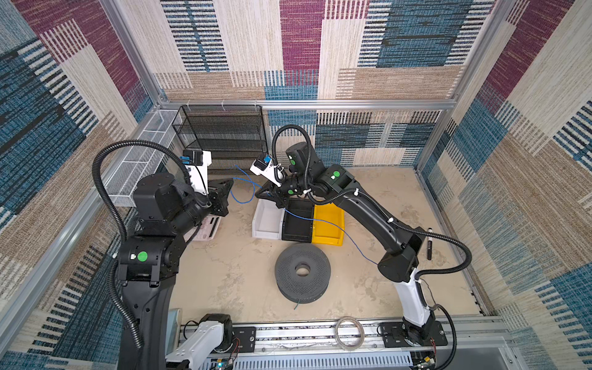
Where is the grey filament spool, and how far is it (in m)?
(295, 288), 0.784 m
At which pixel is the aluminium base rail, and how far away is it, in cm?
(343, 346), 71.2 cm
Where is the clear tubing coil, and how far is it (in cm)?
(345, 347), 70.8 cm
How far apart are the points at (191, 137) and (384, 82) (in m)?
0.89
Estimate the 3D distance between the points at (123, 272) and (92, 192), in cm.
41.5
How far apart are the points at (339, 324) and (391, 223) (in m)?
0.45
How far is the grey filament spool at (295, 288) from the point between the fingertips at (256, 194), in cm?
34.5
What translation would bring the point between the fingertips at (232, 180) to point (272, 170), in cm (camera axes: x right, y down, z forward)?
9.8, -2.8, 2.3
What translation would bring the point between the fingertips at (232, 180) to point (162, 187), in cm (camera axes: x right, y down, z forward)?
-5.4, 2.2, -20.4
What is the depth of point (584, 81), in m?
0.54
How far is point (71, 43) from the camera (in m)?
0.59
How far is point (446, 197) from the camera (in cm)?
106.9
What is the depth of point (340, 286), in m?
0.85
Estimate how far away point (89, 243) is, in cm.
63.2
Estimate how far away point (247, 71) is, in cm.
87.9
